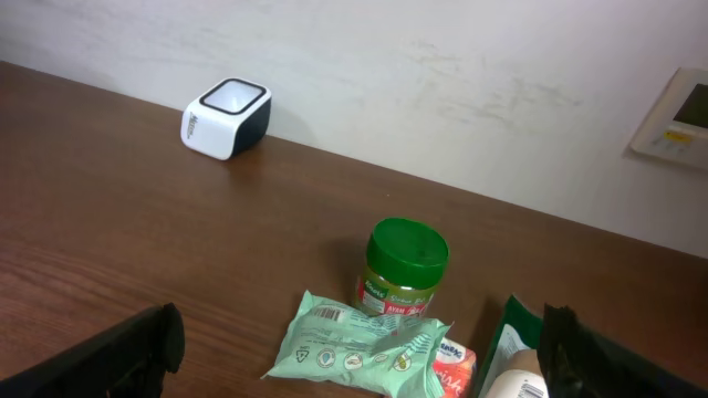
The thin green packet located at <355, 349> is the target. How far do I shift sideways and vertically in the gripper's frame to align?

Right: 0.3 cm / down: 12.5 cm

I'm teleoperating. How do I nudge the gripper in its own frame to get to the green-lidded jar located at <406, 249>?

Right: 4.2 cm / down: 8.2 cm / forward: 16.8 cm

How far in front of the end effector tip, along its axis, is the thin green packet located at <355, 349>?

10.7 cm

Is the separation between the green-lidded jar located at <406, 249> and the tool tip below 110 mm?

No

